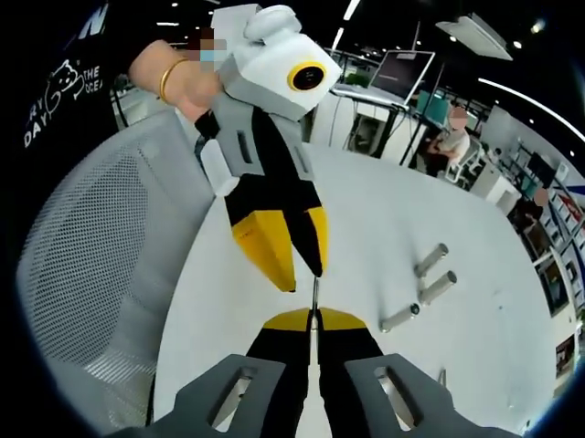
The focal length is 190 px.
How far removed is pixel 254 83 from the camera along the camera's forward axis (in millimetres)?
95

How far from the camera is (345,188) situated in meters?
0.378

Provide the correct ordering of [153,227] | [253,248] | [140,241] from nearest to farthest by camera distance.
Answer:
[253,248]
[140,241]
[153,227]

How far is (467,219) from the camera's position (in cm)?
41.9

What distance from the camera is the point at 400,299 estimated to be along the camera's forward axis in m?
0.224

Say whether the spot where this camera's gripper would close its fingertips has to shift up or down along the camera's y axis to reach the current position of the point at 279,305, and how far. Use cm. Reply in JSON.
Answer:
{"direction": "down", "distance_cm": 2.9}

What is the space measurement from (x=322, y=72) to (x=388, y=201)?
330mm

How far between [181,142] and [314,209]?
9.34 inches

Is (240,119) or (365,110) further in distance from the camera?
(365,110)

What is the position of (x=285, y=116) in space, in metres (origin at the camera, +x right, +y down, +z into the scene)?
(-0.015, -0.087, 0.141)

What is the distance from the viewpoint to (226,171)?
9.3 cm

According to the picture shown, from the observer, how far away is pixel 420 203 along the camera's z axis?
1.323ft

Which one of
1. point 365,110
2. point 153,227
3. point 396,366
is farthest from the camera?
point 365,110

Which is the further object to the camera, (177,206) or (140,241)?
(177,206)

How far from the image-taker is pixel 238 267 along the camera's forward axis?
0.220 metres

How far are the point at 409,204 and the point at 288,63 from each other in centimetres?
39.4

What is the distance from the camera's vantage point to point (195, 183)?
0.869ft

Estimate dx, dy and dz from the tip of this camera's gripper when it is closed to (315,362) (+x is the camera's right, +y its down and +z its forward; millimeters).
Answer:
(8, 79, 32)

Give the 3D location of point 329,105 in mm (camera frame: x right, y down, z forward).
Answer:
(251, -1150, 1636)

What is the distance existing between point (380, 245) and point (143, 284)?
0.355m

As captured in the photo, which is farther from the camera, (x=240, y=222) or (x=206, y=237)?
(x=206, y=237)

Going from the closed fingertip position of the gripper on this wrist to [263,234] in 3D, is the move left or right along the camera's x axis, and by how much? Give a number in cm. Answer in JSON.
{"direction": "left", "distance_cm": 2.4}

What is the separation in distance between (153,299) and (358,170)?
48.8 centimetres

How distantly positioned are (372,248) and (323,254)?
0.177 metres

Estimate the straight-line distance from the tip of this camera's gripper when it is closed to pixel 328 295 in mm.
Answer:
98

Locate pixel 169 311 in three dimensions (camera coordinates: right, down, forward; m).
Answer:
(-0.149, 0.099, 0.160)

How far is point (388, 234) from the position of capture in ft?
1.009
